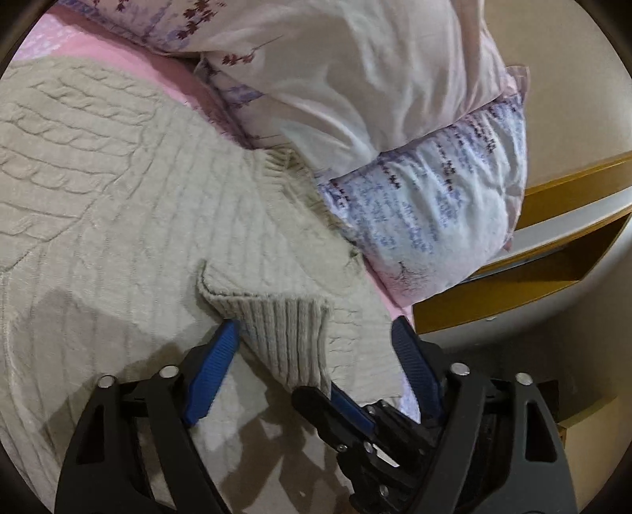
### For the spot at pixel (207, 180) and the spot at pixel (515, 280), which is farther from the camera?
spot at pixel (515, 280)

### At what distance from the camera does the spot at pixel (135, 253) appear, in inches? Digits only.
3.5

### Range to the spot at pixel (253, 70), in inches? Digits only.
5.0

### For this image, determine the depth of the spot at pixel (452, 215). Measure in inches. Digits only.
12.5

